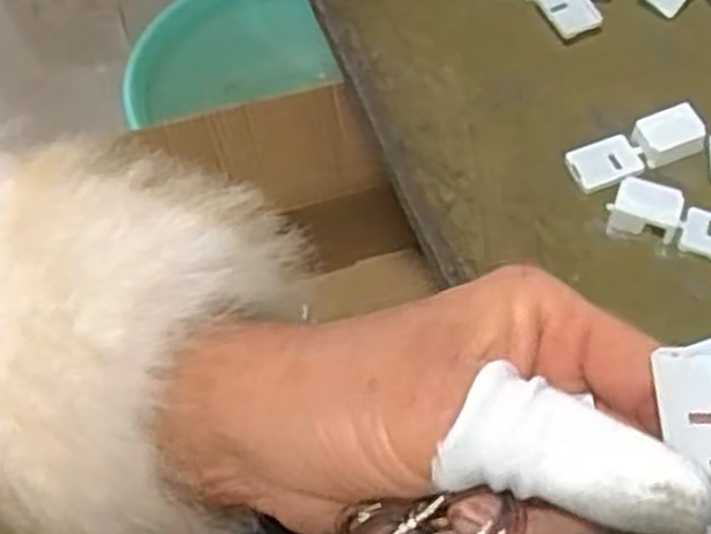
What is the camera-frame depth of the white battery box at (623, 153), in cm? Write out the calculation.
Edges: (569, 173), (703, 122)
True size parallel to the image plane ≈ 5.7 cm
Size in the image = √((703 - 569)² + (173 - 122)²) = 143 px
Focal length ≈ 910 px
Distance = focal length · true size / size in the image = 910 · 5.7 / 143 = 36.3 cm
